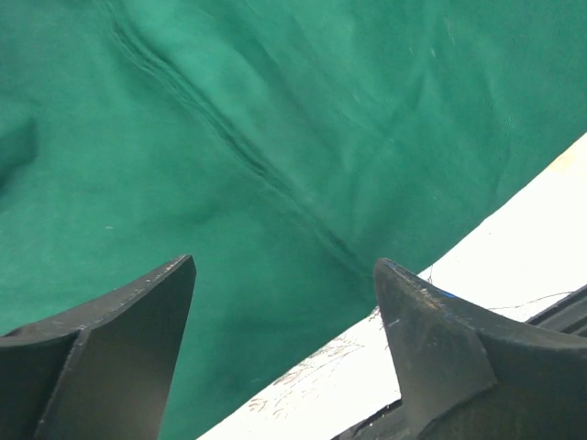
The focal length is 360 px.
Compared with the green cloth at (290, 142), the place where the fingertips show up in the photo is lower.
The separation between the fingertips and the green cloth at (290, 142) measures 0.066 meters.
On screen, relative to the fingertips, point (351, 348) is lower.
